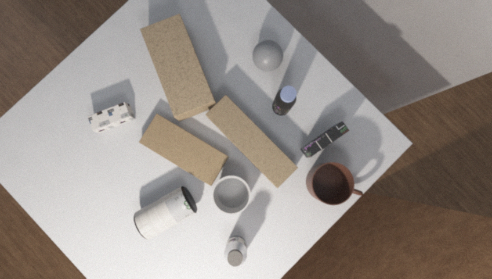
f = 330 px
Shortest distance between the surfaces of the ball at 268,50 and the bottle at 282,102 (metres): 0.057 m
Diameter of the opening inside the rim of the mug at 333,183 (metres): 0.084 m
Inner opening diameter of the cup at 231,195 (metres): 0.075 m
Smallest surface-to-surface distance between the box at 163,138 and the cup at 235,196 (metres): 0.011 m
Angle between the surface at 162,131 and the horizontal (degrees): 0°
